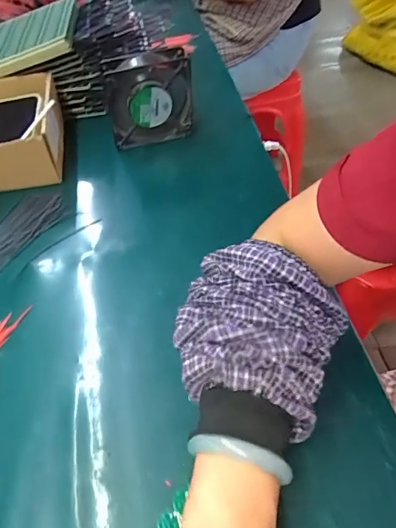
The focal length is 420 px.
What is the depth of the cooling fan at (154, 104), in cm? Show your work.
Edge pixels: (150, 50), (150, 144)
Actual size ≈ 13.5 cm
Size in the image = 144 − 50 = 94 px
Depth = focal length × actual size ÷ size in the image = 420 × 13.5 ÷ 94 = 60.3 cm
